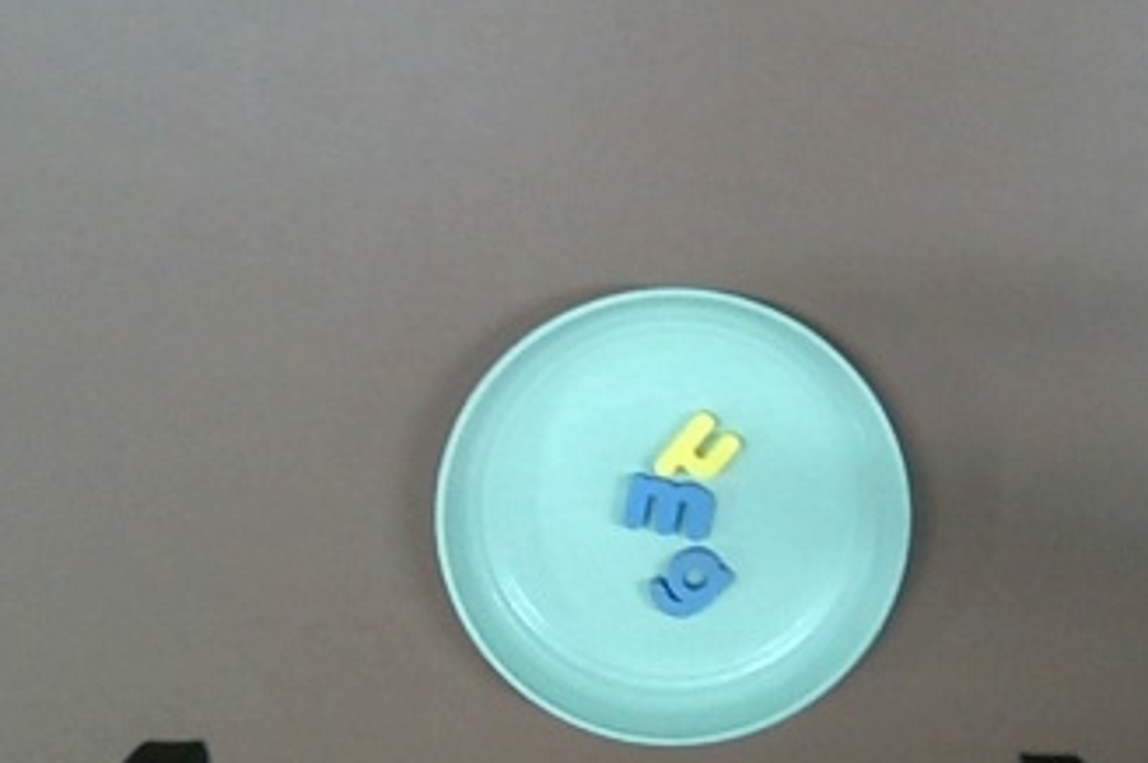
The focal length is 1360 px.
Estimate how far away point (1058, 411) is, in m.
0.596
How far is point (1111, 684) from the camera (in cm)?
61.5
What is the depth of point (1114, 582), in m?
0.608
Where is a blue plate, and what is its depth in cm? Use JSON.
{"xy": [638, 642], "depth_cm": 59.9}
